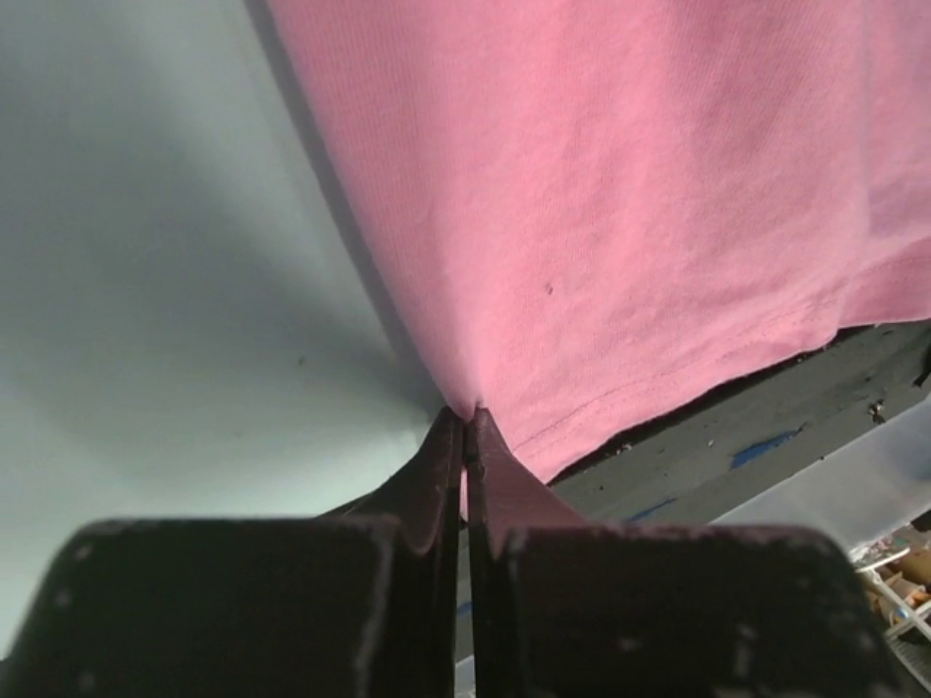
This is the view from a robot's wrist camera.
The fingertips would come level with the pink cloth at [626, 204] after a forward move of 2.2 cm.
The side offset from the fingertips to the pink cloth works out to 3.6 cm to the right.
